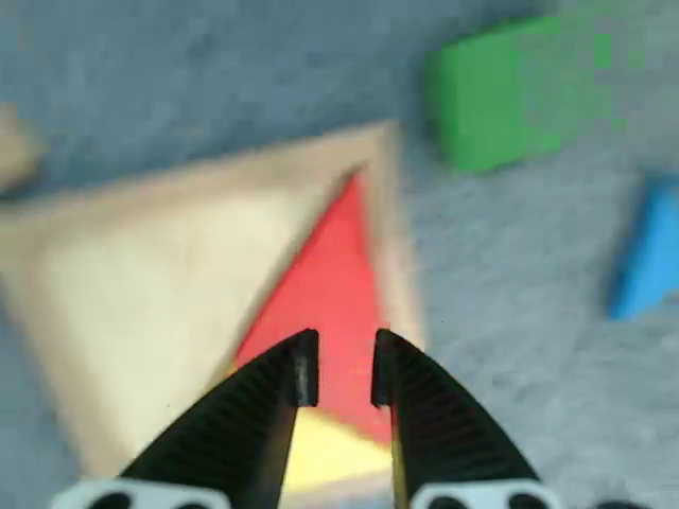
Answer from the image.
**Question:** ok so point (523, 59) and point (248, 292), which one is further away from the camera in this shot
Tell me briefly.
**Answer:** Point (248, 292).

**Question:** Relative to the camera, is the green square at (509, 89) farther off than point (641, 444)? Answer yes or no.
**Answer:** no

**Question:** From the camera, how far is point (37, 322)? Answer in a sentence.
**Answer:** I'd estimate 15.2cm.

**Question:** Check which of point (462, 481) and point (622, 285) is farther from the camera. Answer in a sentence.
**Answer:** Point (622, 285) is the farther one.

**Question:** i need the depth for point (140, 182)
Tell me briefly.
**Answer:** Looks like 13.9cm.

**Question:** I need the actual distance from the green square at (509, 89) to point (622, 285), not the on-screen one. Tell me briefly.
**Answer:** Roughly 7.7cm in a straight line.

